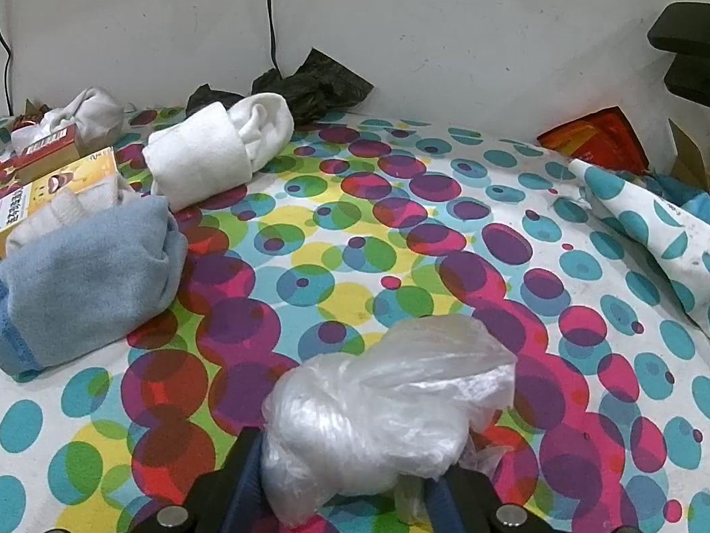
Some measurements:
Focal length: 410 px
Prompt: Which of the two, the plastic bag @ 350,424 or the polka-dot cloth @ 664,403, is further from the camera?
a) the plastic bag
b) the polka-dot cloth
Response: b

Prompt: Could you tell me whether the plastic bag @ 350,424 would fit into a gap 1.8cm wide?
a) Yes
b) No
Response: b

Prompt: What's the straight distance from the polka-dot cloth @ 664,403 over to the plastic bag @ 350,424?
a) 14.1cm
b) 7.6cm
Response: a

